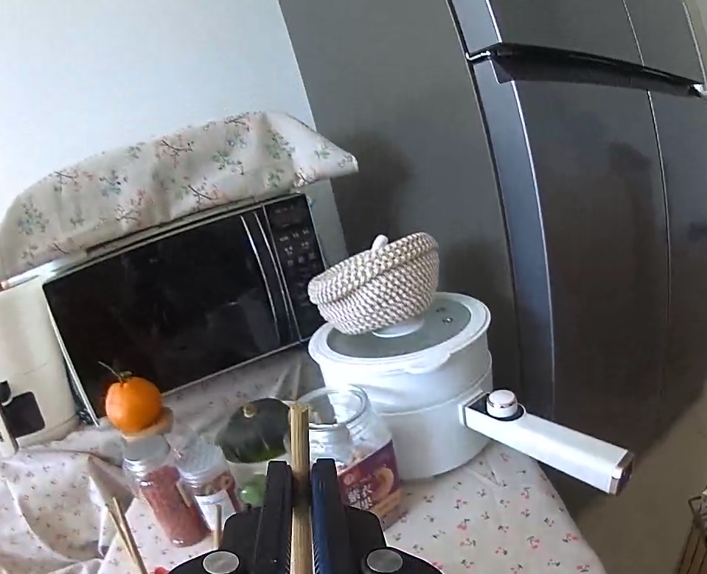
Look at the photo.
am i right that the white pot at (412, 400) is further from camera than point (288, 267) nope
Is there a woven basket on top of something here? Yes, a woven basket is sitting on the lid of the white pot.
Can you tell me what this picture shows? A gripper is in front of a table with a flowery cloth, where a microwave, a white electric pot, jars and an orange fruit stand beside a dark grey fridge.
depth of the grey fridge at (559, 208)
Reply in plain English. Depth: 56cm.
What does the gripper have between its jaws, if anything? It is holding a thin wooden stick that looks like a chopstick.
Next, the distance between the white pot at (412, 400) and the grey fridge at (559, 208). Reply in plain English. I'd say 32cm.
